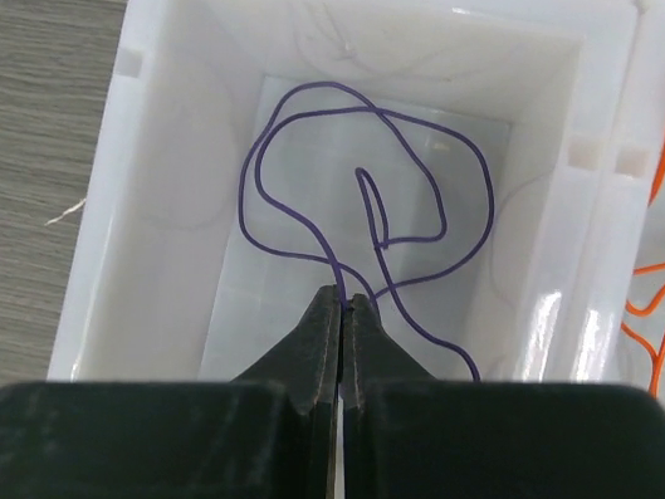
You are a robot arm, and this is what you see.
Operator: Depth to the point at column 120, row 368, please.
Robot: 139 millimetres
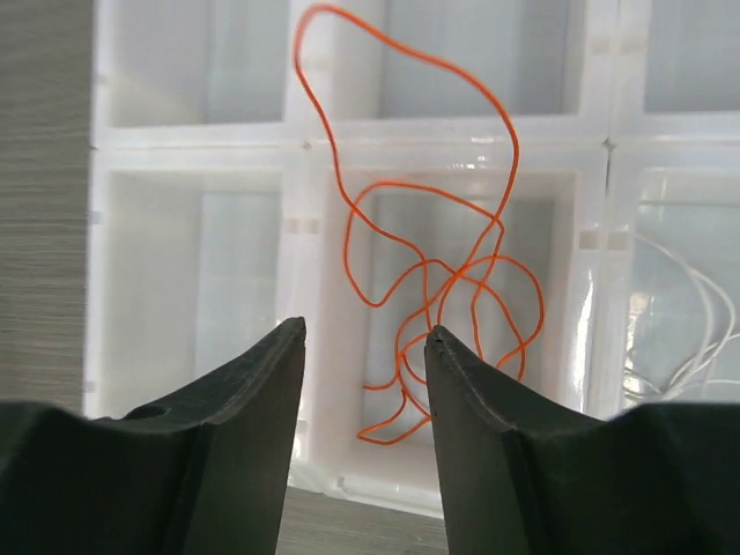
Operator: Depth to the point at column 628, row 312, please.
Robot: 164 millimetres
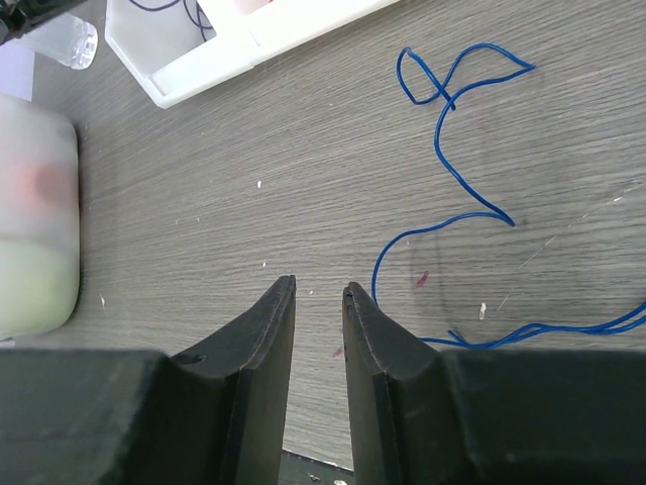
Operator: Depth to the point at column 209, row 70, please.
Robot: 297 millimetres
